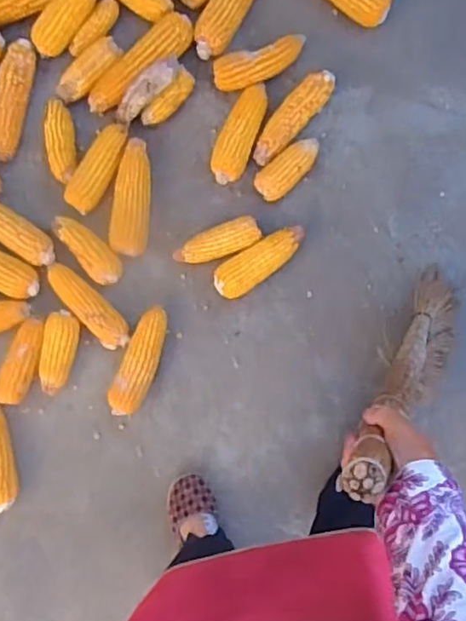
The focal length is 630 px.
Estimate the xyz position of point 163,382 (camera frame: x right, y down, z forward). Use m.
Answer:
(-0.127, 0.135, 1.168)

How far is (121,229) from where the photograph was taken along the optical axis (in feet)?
3.723

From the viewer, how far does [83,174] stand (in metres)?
1.156

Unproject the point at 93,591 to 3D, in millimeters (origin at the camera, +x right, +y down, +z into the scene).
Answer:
(-261, 528, 1157)

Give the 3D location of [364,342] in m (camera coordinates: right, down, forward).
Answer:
(0.244, 0.061, 1.159)

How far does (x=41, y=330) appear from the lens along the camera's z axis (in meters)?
1.137

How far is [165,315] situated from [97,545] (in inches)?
17.70

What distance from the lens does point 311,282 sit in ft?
3.814

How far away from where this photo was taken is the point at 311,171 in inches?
46.06

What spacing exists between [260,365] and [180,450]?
0.217 m

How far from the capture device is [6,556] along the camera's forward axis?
3.804 feet

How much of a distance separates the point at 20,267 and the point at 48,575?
0.568 metres

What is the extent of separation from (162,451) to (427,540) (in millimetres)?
794

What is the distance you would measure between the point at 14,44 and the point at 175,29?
0.285 metres

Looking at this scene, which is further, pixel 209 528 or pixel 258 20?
pixel 258 20

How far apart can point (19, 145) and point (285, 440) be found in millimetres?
713

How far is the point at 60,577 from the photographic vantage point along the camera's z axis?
45.62 inches

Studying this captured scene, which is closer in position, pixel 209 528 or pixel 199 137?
pixel 209 528

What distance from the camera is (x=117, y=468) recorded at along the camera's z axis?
1167 mm

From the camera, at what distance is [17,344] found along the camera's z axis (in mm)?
1136
